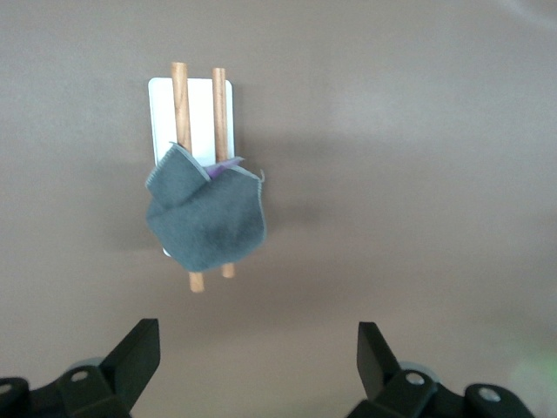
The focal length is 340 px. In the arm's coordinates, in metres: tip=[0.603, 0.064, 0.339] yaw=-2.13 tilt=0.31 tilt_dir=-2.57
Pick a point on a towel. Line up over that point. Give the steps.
Towel: at (205, 218)
Spot straight below the gripper: (216, 228)
Error right in the picture ≈ -0.012 m
Error up in the picture ≈ 0.015 m
Picture right, in the arm's axes = (cos(yaw), sin(yaw)) = (cos(-2.13), sin(-2.13)) = (-0.531, -0.848)
Picture up, in the arm's axes = (-sin(yaw), cos(yaw)) = (0.848, -0.531)
Move = error right × picture right + error up × picture up = -0.012 × (-0.531, -0.848) + 0.015 × (0.848, -0.531) = (0.019, 0.002) m
New position = tip + move = (0.603, 0.064) + (0.019, 0.002) = (0.622, 0.066) m
Length of the move = √(0.019² + 0.002²) = 0.019 m
Lined up before the move (within 0.02 m)? 0.019 < 0.02, so yes
